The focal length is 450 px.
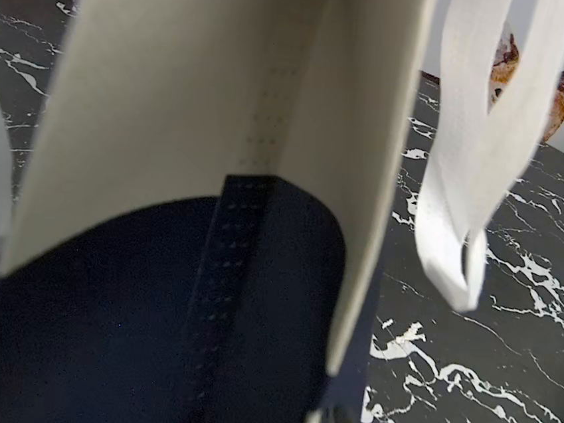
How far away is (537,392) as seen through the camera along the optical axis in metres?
0.294

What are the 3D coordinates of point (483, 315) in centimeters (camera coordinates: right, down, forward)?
(15.3, 7.3, 32.7)

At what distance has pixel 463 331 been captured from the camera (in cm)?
31.5

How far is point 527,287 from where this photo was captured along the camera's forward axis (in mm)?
358

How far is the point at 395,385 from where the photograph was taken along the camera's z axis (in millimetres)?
276

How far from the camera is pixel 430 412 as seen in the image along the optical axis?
0.881ft

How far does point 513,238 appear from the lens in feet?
1.297

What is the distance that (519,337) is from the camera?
0.322m

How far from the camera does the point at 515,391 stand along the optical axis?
11.46 inches

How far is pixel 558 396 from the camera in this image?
0.295 meters

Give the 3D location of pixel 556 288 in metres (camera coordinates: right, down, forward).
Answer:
(0.238, 0.062, 0.366)
